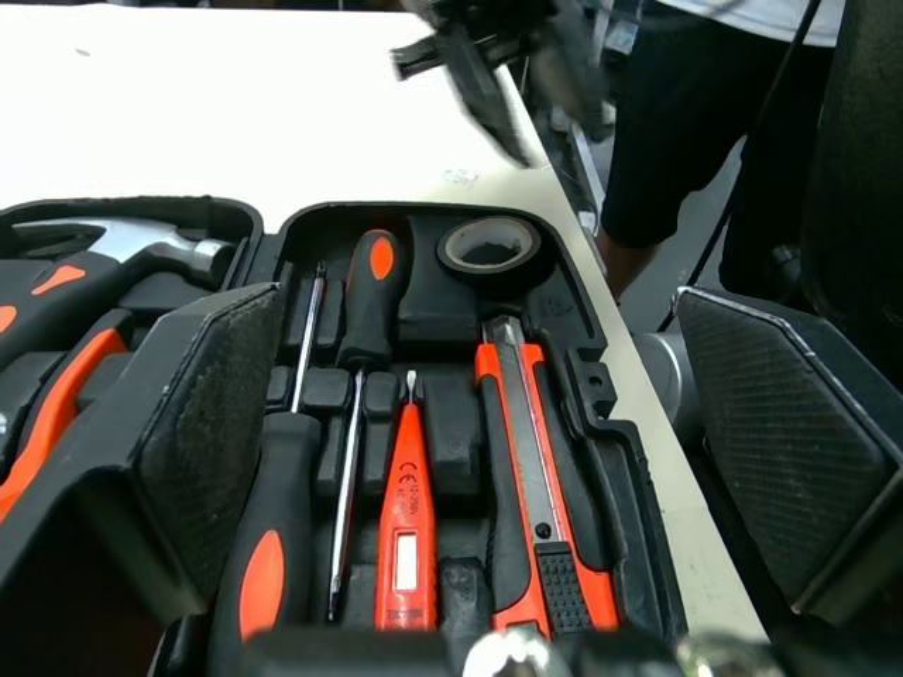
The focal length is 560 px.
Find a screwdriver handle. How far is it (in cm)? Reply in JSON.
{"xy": [377, 267], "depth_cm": 26.1}
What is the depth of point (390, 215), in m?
0.29
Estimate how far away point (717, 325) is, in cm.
8.7
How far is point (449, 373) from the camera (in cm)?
22.3
